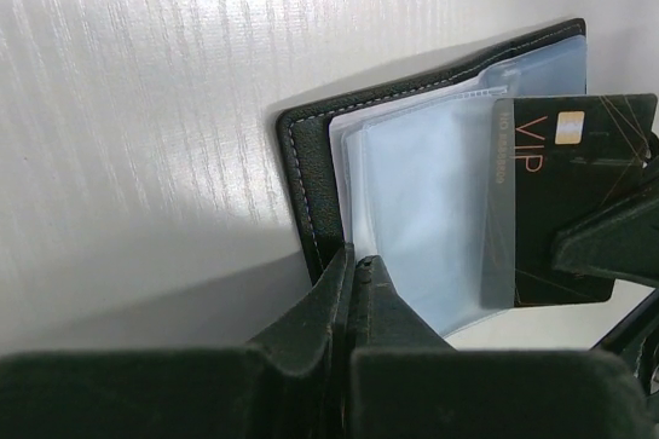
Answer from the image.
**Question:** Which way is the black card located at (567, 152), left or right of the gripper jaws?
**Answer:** Right.

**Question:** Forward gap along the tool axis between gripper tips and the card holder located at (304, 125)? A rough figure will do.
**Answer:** Approximately 2 centimetres.

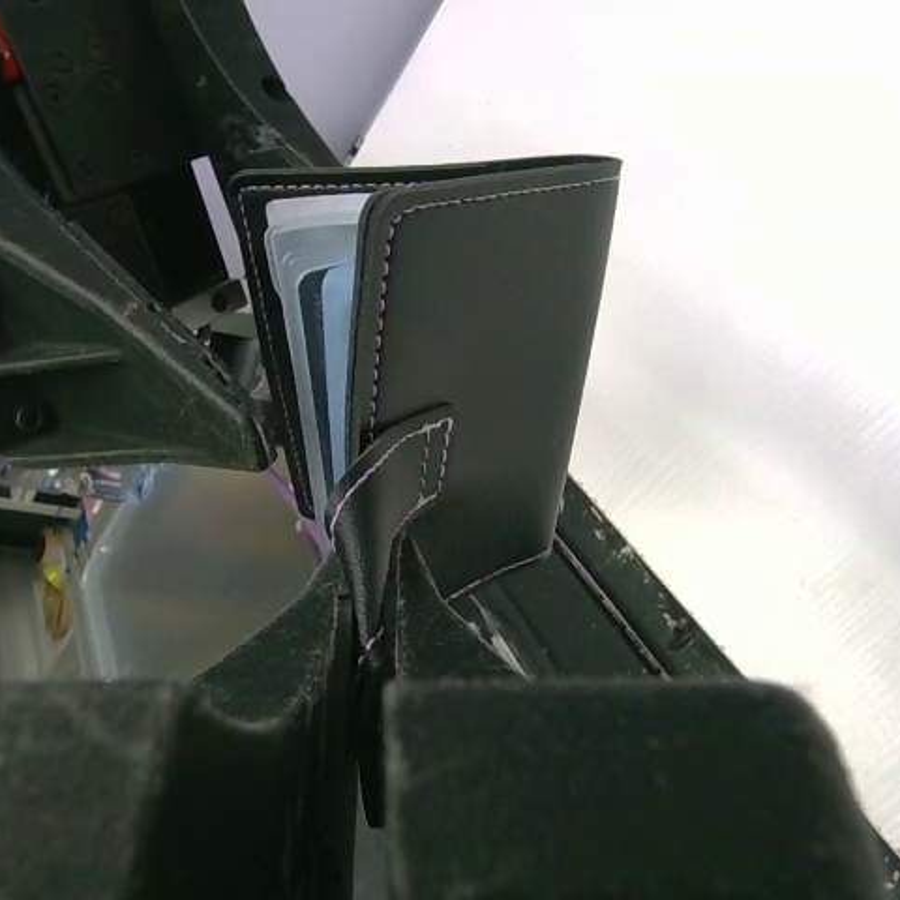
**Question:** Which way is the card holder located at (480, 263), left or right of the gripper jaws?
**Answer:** Right.

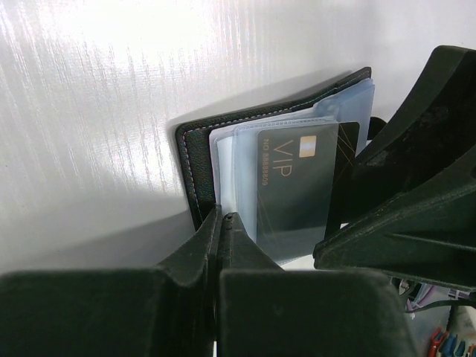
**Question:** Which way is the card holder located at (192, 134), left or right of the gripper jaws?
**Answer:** Left.

